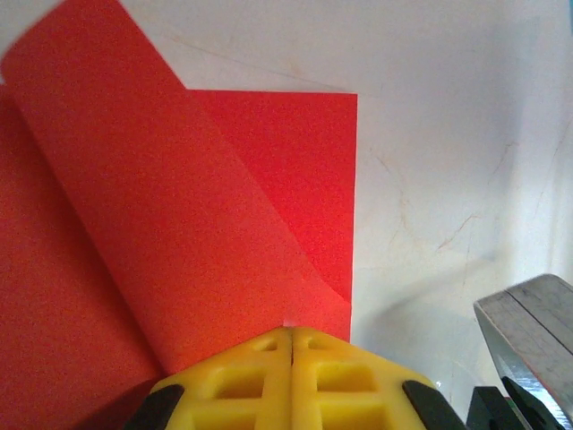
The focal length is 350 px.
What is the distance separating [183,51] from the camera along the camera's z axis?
0.06 m

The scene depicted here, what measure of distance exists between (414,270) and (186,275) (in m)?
0.10

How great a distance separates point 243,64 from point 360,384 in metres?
0.07

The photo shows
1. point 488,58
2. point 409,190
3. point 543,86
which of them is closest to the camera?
point 409,190

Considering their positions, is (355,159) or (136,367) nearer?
(136,367)

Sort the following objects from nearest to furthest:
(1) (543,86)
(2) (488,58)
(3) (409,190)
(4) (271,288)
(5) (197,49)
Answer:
(5) (197,49) < (4) (271,288) < (3) (409,190) < (2) (488,58) < (1) (543,86)

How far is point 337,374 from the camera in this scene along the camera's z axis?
0.07 metres

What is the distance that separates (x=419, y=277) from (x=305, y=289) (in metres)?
0.07

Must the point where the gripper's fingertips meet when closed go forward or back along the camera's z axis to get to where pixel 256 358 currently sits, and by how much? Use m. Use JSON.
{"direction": "back", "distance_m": 0.020}

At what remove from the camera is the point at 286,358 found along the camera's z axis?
0.240ft

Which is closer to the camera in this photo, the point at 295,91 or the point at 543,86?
the point at 295,91

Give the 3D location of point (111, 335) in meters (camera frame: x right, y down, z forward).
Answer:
(-0.030, 0.021, 0.060)

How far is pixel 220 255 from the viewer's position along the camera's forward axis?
0.236ft

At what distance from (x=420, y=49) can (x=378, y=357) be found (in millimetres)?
95

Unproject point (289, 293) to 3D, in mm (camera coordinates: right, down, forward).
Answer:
(1, 20, 88)

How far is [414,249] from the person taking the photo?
0.14 meters

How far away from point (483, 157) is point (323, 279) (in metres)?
0.12

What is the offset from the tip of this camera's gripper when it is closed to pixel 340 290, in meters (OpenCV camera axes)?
(0.015, -0.012, 0.013)

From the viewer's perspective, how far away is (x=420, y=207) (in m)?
0.13

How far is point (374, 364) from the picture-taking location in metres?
0.07

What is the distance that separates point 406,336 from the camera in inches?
5.78

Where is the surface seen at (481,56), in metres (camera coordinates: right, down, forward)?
(0.081, -0.066, 0.146)

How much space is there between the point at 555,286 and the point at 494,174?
0.350 ft

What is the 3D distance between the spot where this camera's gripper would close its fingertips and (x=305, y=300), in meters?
0.01

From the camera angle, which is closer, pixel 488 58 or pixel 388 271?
pixel 388 271

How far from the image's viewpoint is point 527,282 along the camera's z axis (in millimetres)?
96

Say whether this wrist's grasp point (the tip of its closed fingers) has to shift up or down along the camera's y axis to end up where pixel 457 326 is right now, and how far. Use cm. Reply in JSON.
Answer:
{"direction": "down", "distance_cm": 2.6}
